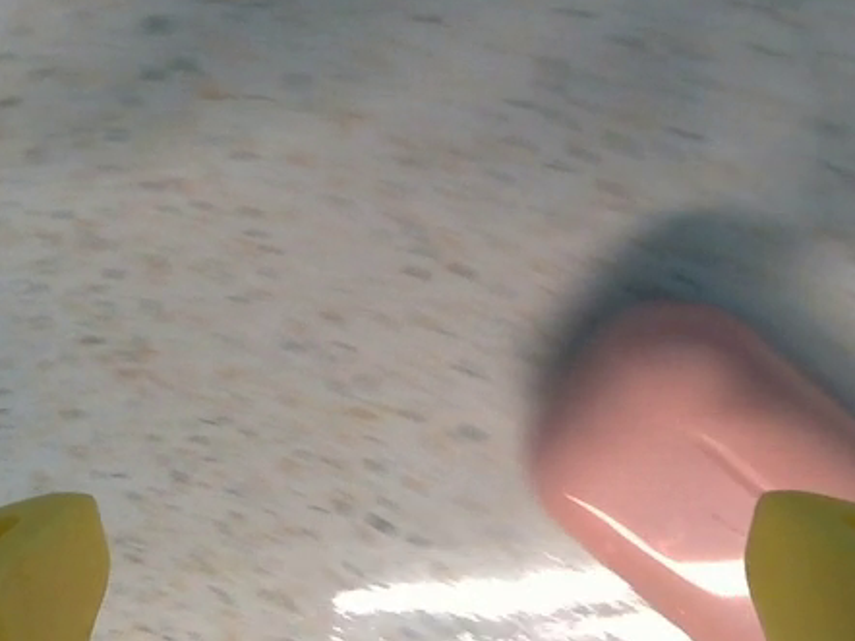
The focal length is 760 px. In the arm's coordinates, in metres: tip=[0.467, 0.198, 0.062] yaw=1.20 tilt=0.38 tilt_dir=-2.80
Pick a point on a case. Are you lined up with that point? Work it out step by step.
Case: pixel (710, 475)
Going straight down, the gripper lands at: (489, 392)
Error right in the image ≈ 0.037 m
Error up in the image ≈ -0.003 m
Image right, in the arm's axes = (cos(yaw), sin(yaw)) = (cos(1.20), sin(1.20)) = (0.362, 0.932)
Image up, in the arm's axes = (-sin(yaw), cos(yaw)) = (-0.932, 0.362)
Move = error right × image right + error up × image up = 0.037 × (0.362, 0.932) + (-0.003) × (-0.932, 0.362) = (0.016, 0.033) m
New position = tip + move = (0.467, 0.198) + (0.016, 0.033) = (0.483, 0.231) m
Length of the move = √(0.016² + 0.033²) = 0.037 m
Lined up (within 0.02 m)? 0.037 ≥ 0.02, so no
